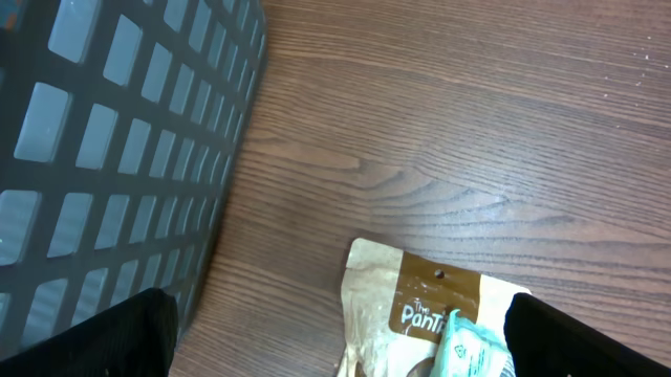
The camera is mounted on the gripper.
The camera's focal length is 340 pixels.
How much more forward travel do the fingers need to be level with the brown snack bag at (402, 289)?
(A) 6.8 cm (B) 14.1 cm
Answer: (B) 14.1 cm
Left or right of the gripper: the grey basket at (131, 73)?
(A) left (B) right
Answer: (A) left
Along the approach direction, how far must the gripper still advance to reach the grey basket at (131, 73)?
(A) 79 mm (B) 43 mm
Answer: (A) 79 mm
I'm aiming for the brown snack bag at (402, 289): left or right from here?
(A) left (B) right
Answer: (B) right
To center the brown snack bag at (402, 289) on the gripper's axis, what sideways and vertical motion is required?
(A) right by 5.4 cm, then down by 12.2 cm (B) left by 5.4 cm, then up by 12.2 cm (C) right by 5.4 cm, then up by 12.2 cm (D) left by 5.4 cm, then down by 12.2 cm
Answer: (A) right by 5.4 cm, then down by 12.2 cm
